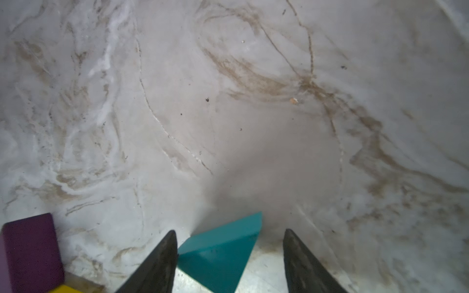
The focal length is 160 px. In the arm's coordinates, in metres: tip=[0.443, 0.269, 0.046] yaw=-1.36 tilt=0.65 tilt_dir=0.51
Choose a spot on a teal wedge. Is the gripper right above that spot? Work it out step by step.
Teal wedge: at (220, 253)
Where the gripper would land: (232, 239)
Error right in the picture ≈ -0.005 m
Error up in the picture ≈ -0.004 m
Picture right, in the arm's axes = (cos(yaw), sin(yaw)) = (cos(-1.36), sin(-1.36)) = (0.209, -0.978)
Picture up, in the arm's axes = (-sin(yaw), cos(yaw)) = (0.978, 0.209)
Move = error right × picture right + error up × picture up = -0.005 × (0.209, -0.978) + (-0.004) × (0.978, 0.209) = (-0.005, 0.004) m
Goal = tip + move = (0.443, 0.269) + (-0.005, 0.004) = (0.438, 0.273) m
Length of the move = √((-0.005)² + 0.004²) = 0.006 m
Lined up (within 0.02 m)? 0.006 < 0.02, so yes
